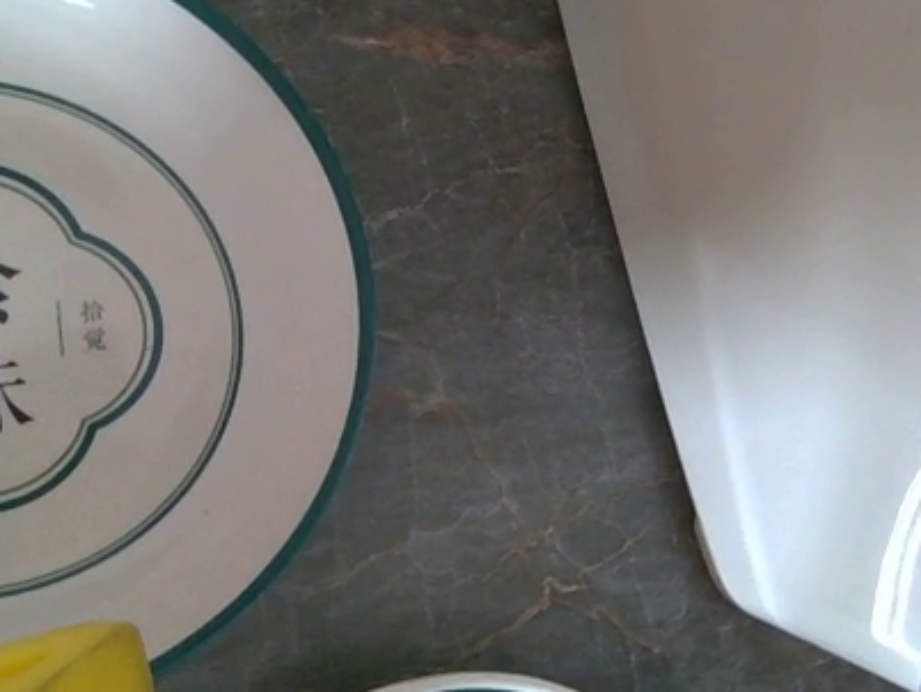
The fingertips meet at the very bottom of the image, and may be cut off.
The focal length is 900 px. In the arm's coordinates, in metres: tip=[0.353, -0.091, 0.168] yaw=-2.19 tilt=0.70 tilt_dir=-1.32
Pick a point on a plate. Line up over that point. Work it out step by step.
Plate: at (83, 276)
Going straight down, the gripper lands at: (263, 516)
Offset right in the picture ≈ -0.040 m
Offset up in the picture ≈ 0.058 m
Picture right, in the arm's axes = (cos(yaw), sin(yaw)) = (cos(-2.19), sin(-2.19)) = (-0.580, -0.814)
Picture up, in the arm's axes = (-sin(yaw), cos(yaw)) = (0.814, -0.580)
Move = offset right × picture right + offset up × picture up = -0.040 × (-0.580, -0.814) + 0.058 × (0.814, -0.580) = (0.070, -0.001) m
Target = tip + move = (0.353, -0.091) + (0.070, -0.001) = (0.423, -0.092) m
Length of the move = √(0.070² + (-0.001)²) = 0.070 m
Lined up already (within 0.02 m)? 0.070 ≥ 0.02, so no
